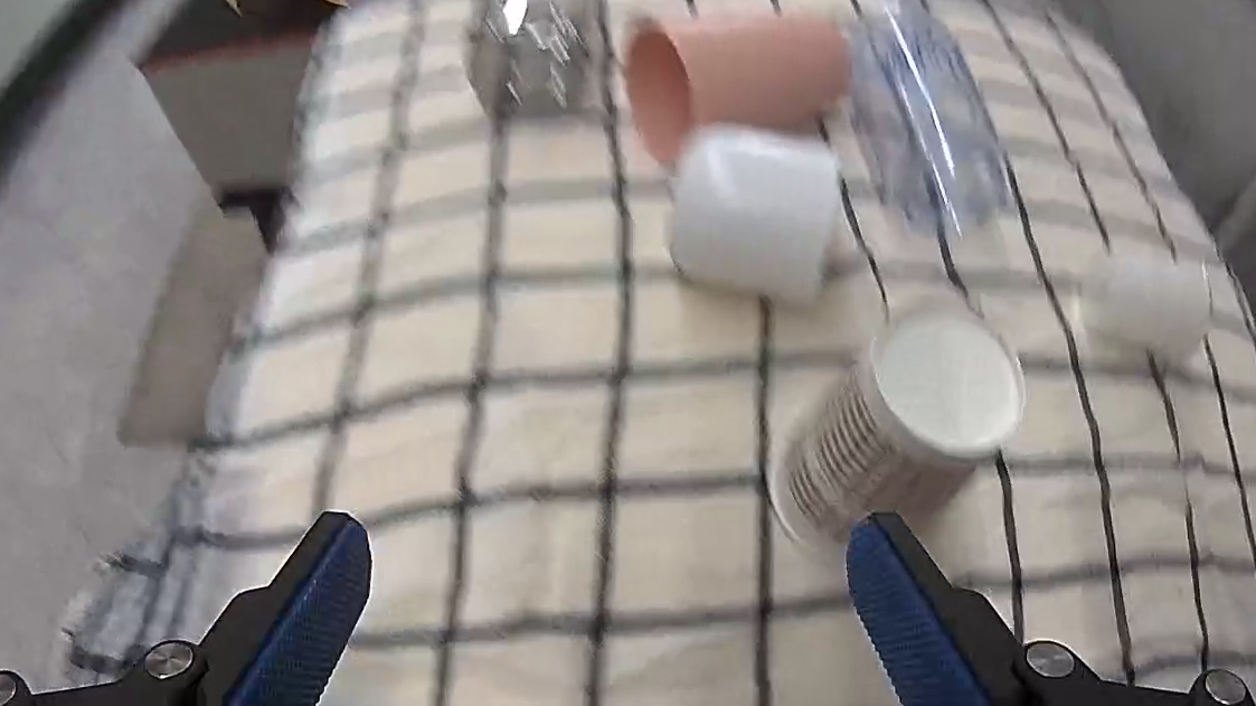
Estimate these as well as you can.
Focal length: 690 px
Operator: Cutting a taut straight cable from the camera to each object, which object, the white cup at (756, 200) or the brown-checked paper cup at (929, 403), gets the longer cable?
Options: the brown-checked paper cup | the white cup
Robot: the white cup
Operator: If the camera's view of one object were obstructed by the other after lining them up, which would be getting obstructed, the pink cup at (774, 74) or the brown-checked paper cup at (929, 403)?
Options: the pink cup | the brown-checked paper cup
Robot: the pink cup
